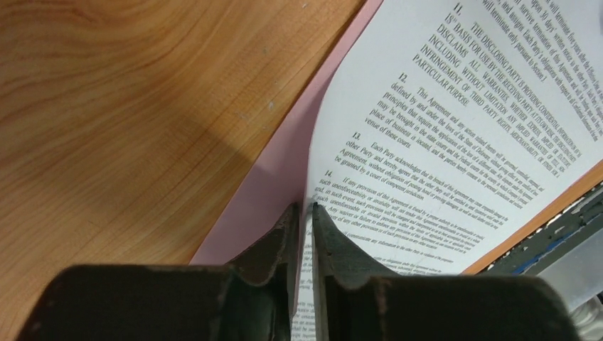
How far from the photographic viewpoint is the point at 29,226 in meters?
0.108

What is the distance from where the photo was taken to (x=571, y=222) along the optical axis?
31.7 cm

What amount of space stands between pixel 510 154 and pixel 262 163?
0.153m

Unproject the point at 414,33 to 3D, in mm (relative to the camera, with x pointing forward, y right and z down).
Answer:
(116, 41, -53)

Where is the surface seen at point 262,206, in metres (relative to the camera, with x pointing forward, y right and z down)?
(0.142, -0.021, 0.015)

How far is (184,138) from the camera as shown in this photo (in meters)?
0.109

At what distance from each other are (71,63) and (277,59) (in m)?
0.059

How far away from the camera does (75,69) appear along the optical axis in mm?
85

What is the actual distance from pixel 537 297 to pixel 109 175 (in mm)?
121

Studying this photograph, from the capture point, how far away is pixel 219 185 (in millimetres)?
127

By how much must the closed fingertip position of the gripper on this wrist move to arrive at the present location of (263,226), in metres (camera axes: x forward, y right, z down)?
(0.002, -0.020, 0.008)

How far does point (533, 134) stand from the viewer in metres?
0.181

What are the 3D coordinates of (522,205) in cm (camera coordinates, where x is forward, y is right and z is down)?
(23.1, 16.3, 2.4)

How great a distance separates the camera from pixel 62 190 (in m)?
0.104

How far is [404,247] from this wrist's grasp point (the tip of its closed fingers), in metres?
0.094

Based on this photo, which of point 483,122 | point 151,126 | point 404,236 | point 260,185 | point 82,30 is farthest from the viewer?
point 404,236

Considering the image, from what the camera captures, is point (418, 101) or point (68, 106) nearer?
point (68, 106)

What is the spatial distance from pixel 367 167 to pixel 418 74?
0.047m

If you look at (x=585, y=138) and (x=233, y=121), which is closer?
(x=233, y=121)

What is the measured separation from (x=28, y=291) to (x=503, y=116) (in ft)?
0.770

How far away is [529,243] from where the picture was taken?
0.310 metres

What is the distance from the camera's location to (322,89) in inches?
4.62

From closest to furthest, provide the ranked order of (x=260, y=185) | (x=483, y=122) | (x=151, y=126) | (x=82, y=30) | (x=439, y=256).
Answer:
1. (x=82, y=30)
2. (x=151, y=126)
3. (x=260, y=185)
4. (x=483, y=122)
5. (x=439, y=256)

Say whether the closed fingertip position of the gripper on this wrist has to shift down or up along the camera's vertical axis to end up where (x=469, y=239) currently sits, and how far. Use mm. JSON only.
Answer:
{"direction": "down", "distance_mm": 33}

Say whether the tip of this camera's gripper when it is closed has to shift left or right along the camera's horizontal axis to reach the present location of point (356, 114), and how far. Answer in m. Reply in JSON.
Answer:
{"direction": "right", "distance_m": 0.022}

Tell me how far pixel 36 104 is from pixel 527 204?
289 millimetres

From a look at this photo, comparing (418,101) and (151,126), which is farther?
(418,101)
